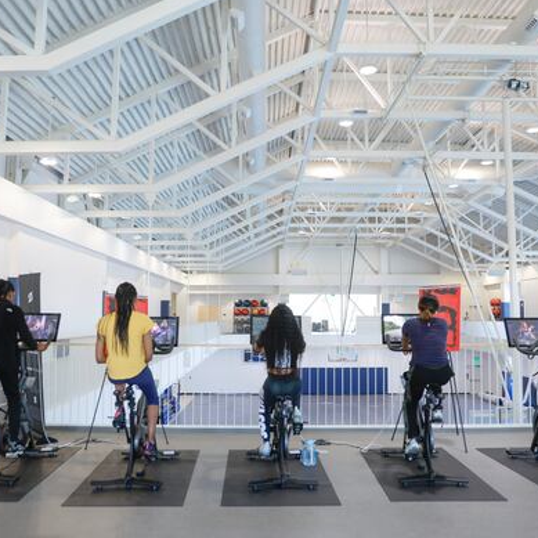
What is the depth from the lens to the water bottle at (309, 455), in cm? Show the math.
Edge pixels: (309, 439), (309, 467)
Actual size across the view ≈ 23.4 cm
Size in pixels = 467 - 439 = 28 px
Focal length ≈ 530 px
Distance from the camera = focal length · actual size / size in pixels = 530 · 23.4 / 28 = 442.9 cm
